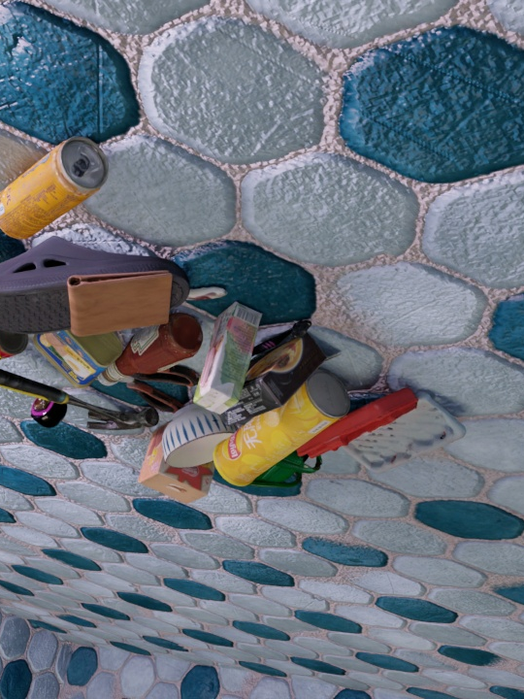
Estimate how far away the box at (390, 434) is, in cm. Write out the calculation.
Edge pixels: (302, 456), (435, 402)
True size ≈ 18.9 cm
Size in the image = sqrt((435 - 302)^2 + (456 - 402)^2) = 144 px
Focal length ≈ 890 px
Distance from the camera = focal length * true size / size in the image = 890 * 18.9 / 144 = 116.8 cm
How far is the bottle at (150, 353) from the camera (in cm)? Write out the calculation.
Edge pixels: (98, 378), (201, 327)
True size ≈ 15.0 cm
Size in the image = sqrt((201 - 98)^2 + (378 - 327)^2) = 115 px
Distance from the camera = focal length * true size / size in the image = 890 * 15.0 / 115 = 116.1 cm
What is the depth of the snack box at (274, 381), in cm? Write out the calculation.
Edge pixels: (222, 414), (324, 354)
True size ≈ 14.5 cm
Size in the image = sqrt((324 - 222)^2 + (414 - 354)^2) = 118 px
Distance from the camera = focal length * true size / size in the image = 890 * 14.5 / 118 = 109.4 cm
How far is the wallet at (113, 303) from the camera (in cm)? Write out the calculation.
Edge pixels: (68, 306), (170, 301)
True size ≈ 11.5 cm
Size in the image = sqrt((170 - 68)^2 + (306 - 301)^2) = 102 px
Distance from the camera = focal length * true size / size in the image = 890 * 11.5 / 102 = 100.3 cm
